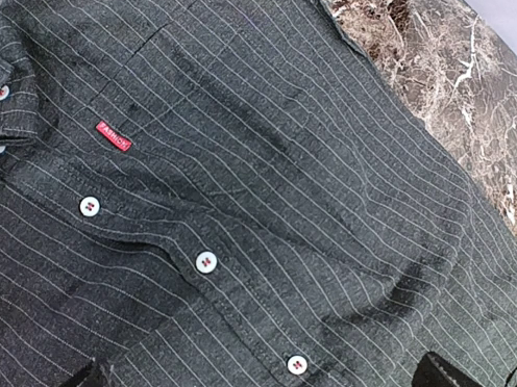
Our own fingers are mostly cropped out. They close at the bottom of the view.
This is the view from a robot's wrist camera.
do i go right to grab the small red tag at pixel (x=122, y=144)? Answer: No
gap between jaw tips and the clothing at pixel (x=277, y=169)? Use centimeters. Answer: 15.2 centimeters
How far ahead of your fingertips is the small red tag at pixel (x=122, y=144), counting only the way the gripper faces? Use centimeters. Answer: 13.6 centimeters
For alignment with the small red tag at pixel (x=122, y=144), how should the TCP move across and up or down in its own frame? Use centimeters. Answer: 8.5 centimeters to the left, then 3.0 centimeters up
